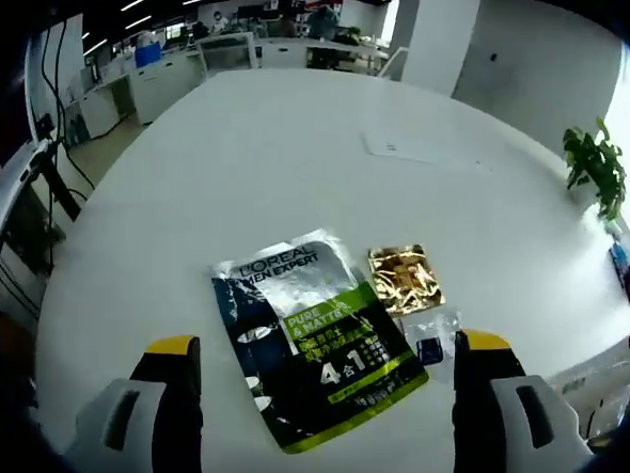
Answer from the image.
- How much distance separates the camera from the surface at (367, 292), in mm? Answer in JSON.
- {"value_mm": 173}
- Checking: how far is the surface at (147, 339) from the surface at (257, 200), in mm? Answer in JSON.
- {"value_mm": 174}
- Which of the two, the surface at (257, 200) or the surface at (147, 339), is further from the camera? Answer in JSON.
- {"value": "surface at (257, 200)"}
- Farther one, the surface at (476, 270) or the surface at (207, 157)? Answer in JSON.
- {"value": "surface at (207, 157)"}
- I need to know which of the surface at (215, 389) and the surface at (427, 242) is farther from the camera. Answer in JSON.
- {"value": "surface at (427, 242)"}
